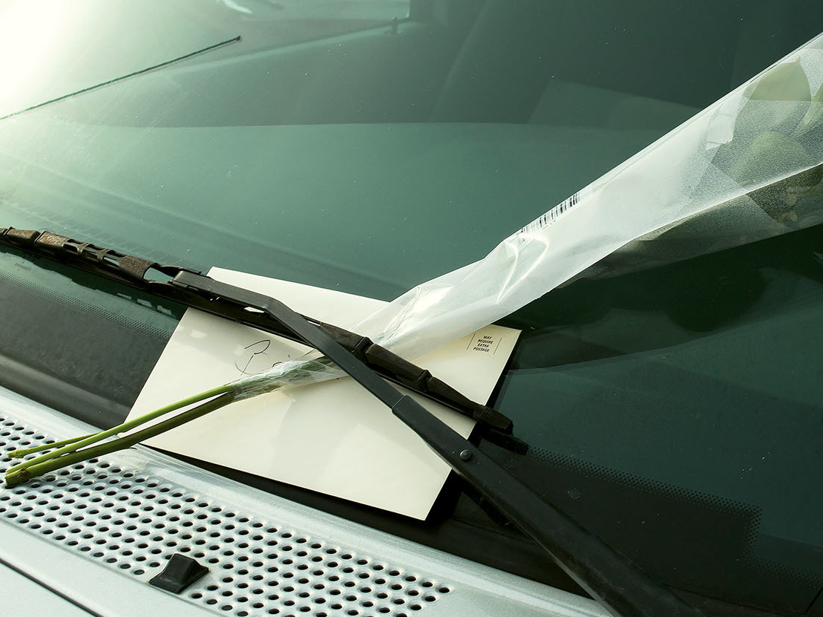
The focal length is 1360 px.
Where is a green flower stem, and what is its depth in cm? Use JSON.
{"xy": [118, 430], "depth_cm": 72.5}
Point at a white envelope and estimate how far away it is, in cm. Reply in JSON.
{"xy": [315, 413], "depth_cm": 72.8}
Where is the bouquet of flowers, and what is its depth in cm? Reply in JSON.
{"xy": [673, 198], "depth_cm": 73.1}
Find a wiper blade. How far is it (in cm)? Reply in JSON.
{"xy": [236, 311], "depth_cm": 75.8}
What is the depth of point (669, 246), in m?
0.73
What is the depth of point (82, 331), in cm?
78.2
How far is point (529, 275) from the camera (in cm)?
73.3
